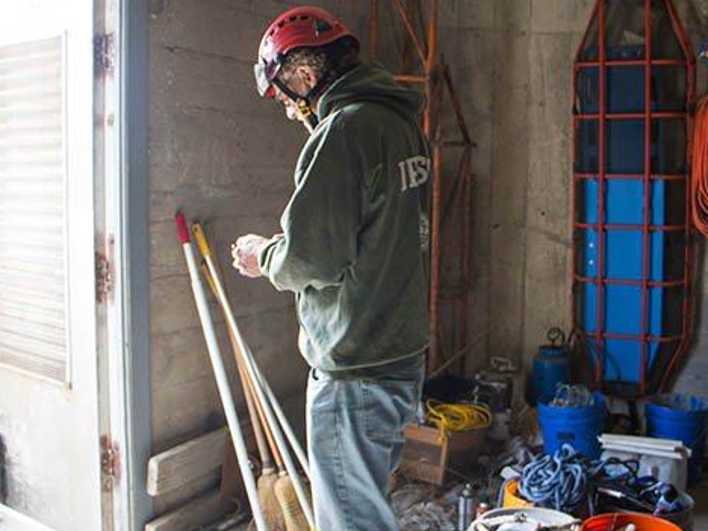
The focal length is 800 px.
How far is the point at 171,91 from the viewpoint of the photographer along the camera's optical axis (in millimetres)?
3616

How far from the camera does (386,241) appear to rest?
2363 mm

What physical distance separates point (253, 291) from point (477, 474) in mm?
1609

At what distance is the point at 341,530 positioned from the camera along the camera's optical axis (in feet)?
8.03

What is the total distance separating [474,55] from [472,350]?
202 centimetres

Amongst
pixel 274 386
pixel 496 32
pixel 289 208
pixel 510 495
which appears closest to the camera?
pixel 289 208

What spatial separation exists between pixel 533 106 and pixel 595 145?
49 cm

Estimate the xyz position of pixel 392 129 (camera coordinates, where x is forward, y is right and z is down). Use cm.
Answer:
(238, 12, -41)

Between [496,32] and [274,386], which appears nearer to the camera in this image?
[274,386]

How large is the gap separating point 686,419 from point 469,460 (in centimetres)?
122

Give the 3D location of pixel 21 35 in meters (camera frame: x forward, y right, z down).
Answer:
(3.84, -1.59, -1.10)

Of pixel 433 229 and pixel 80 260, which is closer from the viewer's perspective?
pixel 80 260

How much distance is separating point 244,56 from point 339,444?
2296 mm

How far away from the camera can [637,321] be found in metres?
5.11

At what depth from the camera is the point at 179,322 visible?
378 centimetres

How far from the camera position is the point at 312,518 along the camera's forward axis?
362 centimetres

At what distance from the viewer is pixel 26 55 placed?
3.84 meters

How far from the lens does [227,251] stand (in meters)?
4.02

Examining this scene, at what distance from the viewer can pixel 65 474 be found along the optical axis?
3.84 m

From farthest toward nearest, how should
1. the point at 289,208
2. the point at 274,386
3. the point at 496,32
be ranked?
the point at 496,32
the point at 274,386
the point at 289,208

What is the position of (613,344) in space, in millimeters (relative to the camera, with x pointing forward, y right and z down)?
(5196, 1686, 509)

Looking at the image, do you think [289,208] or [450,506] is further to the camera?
[450,506]

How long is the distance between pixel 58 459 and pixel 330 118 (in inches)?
96.5
